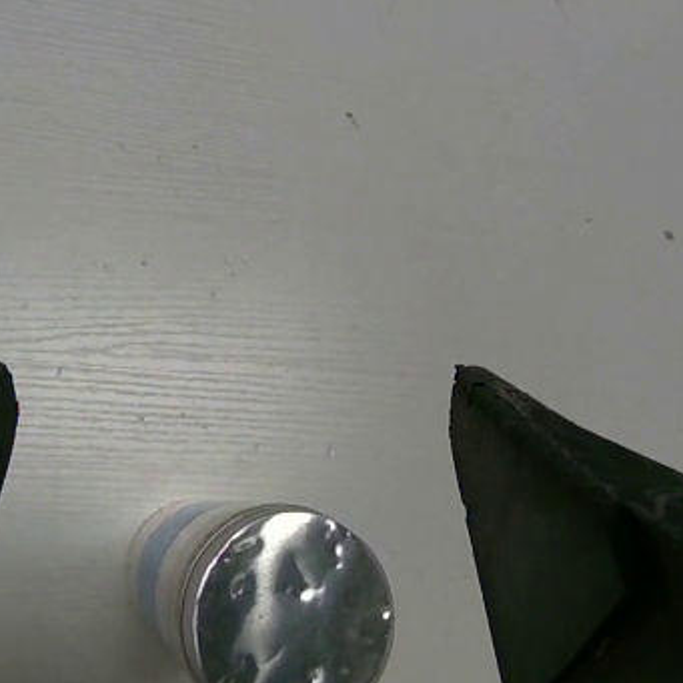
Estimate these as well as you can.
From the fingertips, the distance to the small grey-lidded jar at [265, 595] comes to 8.3 centimeters.
